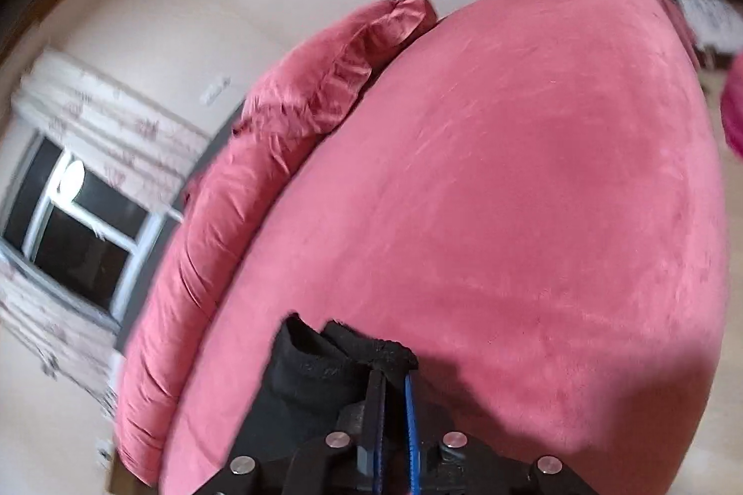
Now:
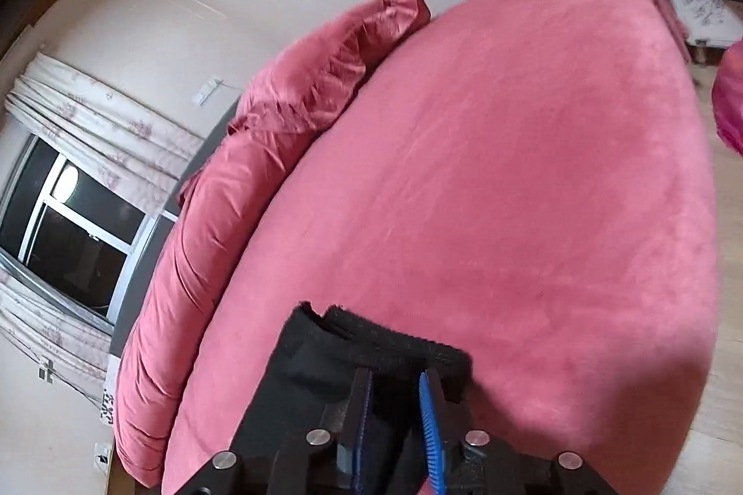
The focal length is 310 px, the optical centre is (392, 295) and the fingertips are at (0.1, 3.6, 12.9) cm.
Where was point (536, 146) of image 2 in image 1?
[539, 159]
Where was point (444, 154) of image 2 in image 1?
[445, 164]
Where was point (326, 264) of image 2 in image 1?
[327, 272]
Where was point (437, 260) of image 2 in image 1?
[434, 275]
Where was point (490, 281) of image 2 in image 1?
[488, 301]
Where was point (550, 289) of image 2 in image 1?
[548, 314]
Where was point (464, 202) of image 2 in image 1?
[463, 216]
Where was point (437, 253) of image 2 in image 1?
[435, 268]
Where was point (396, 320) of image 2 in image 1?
[393, 335]
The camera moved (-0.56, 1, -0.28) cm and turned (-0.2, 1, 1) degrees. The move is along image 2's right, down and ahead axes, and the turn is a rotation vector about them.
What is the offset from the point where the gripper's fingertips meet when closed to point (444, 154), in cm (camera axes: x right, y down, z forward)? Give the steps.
In image 1: (445, 164)
Lens distortion: small
With the camera's turn undone = (445, 164) rotated by (0.2, -1, -1) degrees = (437, 162)
Disparity in y = 162 - 154 = 8 px, too small to triangulate
Estimated depth ~ 25.4 cm
Right of the camera ~ 4.6 cm
Down from the camera ~ -12.7 cm
From the fingertips = (right, down, depth) - fingertips = (4.6, -12.7, 25.4) - (0.1, 3.6, 12.9) = (4.5, -16.3, 12.5) cm
Between the fingers? no
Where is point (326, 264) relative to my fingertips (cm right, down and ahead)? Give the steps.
In image 1: (327, 272)
Lens distortion: small
With the camera's turn undone = (327, 272) rotated by (0.2, -1, -1) degrees = (321, 272)
Disparity in y = 272 - 264 = 8 px, too small to triangulate
Estimated depth ~ 31.5 cm
Right of the camera ~ -6.8 cm
Down from the camera ~ -3.3 cm
From the fingertips = (right, down, depth) - fingertips = (-6.8, -3.3, 31.5) - (0.1, 3.6, 12.9) = (-6.9, -6.9, 18.6) cm
Between the fingers? no
